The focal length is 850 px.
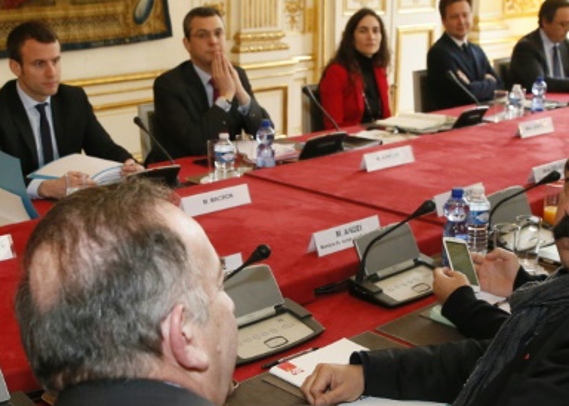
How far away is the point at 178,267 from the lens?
2.86 feet

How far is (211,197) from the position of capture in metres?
2.53

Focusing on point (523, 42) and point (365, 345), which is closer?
point (365, 345)

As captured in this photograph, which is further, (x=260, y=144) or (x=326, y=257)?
(x=260, y=144)

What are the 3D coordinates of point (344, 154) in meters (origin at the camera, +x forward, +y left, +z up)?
(3.35, -0.23, 0.19)

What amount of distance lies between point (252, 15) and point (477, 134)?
104 inches

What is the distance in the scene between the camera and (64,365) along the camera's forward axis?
2.76 ft

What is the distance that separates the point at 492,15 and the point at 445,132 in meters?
4.39

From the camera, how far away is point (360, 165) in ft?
10.3

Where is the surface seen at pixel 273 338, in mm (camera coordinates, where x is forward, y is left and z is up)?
(1730, 23, -276)

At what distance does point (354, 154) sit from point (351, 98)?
1.21 meters

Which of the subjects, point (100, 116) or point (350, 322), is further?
point (100, 116)

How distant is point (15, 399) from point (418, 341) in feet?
2.60

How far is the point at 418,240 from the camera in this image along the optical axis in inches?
90.3

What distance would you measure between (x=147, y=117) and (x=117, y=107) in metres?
1.68

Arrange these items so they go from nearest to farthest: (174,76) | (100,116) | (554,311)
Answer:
(554,311)
(174,76)
(100,116)

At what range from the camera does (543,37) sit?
5.53m

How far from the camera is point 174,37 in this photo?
565 centimetres

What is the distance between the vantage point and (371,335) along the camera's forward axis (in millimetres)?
1749

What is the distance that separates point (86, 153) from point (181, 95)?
0.50m

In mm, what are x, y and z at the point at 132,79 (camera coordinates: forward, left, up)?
(5486, 973, 791)

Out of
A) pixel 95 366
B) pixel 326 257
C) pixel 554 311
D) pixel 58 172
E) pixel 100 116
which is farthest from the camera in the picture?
pixel 100 116

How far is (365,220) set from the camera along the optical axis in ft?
7.23
